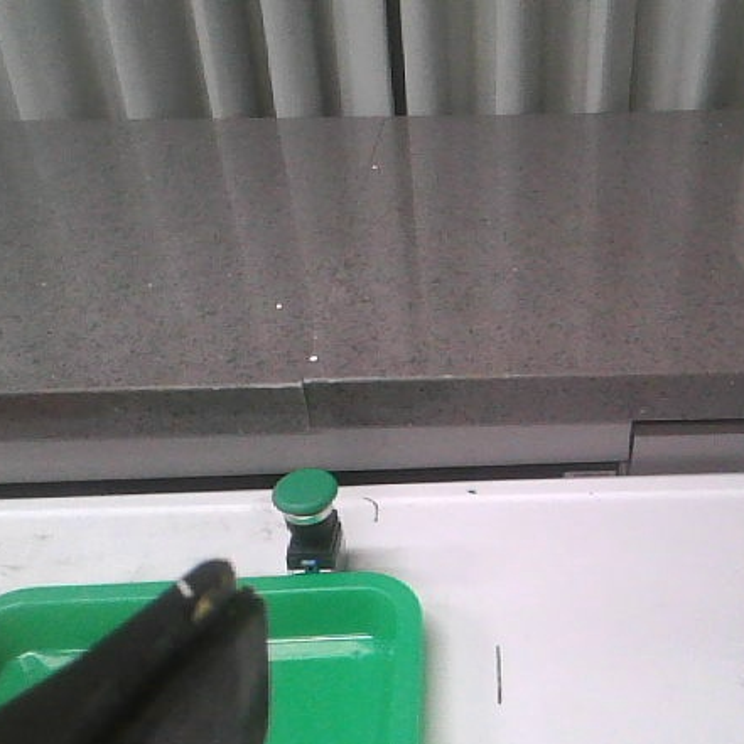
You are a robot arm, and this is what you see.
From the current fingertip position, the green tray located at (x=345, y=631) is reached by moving 9 centimeters left, 24 centimeters down and 31 centimeters forward.
